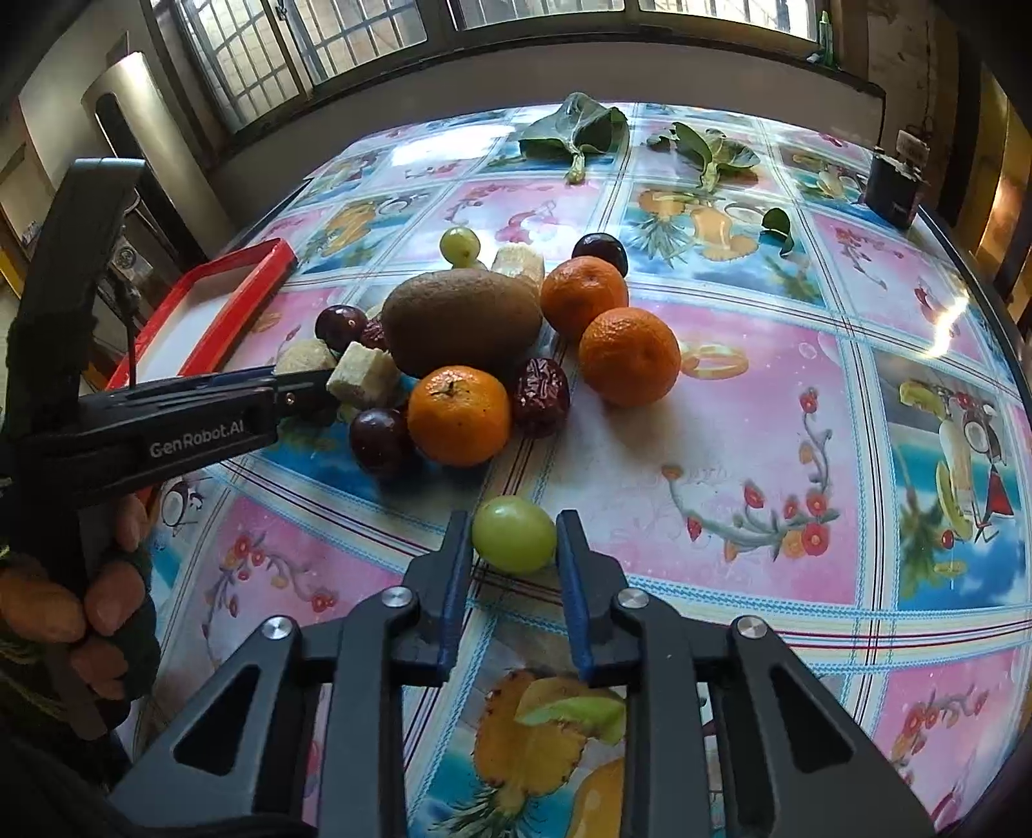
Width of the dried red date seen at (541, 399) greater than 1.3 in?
no
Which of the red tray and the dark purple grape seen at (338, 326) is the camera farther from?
the red tray
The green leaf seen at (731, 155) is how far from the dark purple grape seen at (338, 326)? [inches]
13.5 in
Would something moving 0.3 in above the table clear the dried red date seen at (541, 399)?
no
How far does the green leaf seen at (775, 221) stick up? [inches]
0.6 in
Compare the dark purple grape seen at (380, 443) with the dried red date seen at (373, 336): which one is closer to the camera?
the dark purple grape
